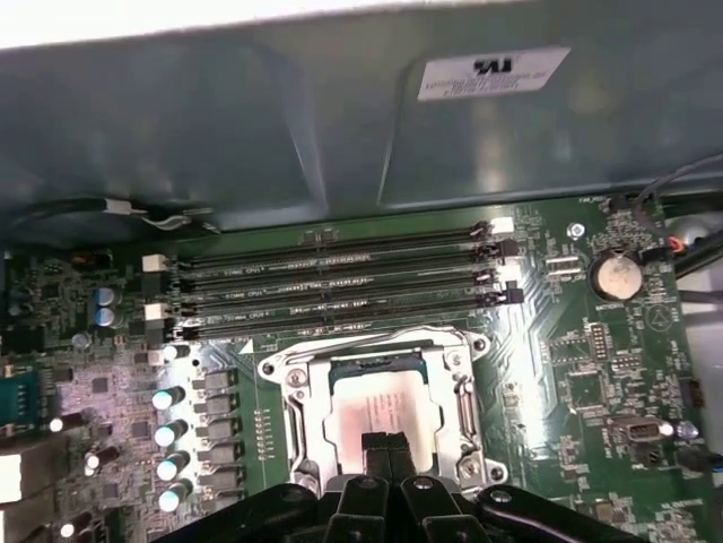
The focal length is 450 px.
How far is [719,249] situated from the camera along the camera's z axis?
21.5cm

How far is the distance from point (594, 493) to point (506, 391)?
0.190 feet

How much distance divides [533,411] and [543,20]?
16.3cm

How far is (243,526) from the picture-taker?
3.64 inches

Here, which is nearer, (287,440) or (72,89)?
(72,89)

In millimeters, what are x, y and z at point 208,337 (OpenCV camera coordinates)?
(-66, 27, 197)

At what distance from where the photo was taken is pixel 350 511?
0.308 feet

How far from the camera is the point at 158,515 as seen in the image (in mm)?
190

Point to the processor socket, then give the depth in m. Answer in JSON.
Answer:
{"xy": [379, 408], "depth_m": 0.189}

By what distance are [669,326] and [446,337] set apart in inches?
4.09

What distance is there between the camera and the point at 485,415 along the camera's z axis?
0.646 ft

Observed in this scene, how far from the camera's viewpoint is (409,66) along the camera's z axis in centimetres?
9.3

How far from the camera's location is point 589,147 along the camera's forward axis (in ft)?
0.50

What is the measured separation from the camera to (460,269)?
201 millimetres

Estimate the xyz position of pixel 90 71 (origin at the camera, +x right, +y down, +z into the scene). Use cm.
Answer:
(-5.2, -4.0, 8.6)

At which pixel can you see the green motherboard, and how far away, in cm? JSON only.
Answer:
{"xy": [588, 362], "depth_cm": 20.0}

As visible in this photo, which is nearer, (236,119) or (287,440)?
(236,119)

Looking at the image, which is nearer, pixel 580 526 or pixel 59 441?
pixel 580 526

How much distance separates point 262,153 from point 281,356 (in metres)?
0.10
